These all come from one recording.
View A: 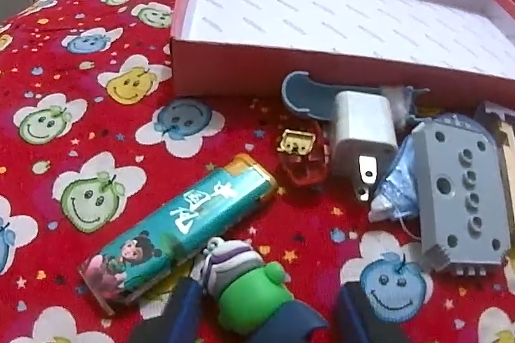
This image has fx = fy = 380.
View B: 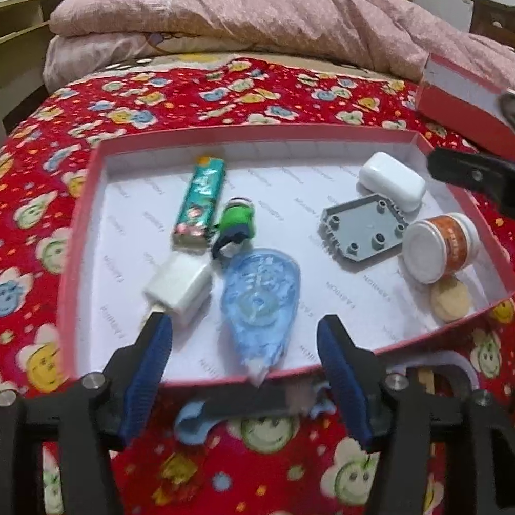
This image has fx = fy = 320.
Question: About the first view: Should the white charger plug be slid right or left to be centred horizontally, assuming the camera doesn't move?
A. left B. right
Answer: A

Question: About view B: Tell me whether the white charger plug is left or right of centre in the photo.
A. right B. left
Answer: B

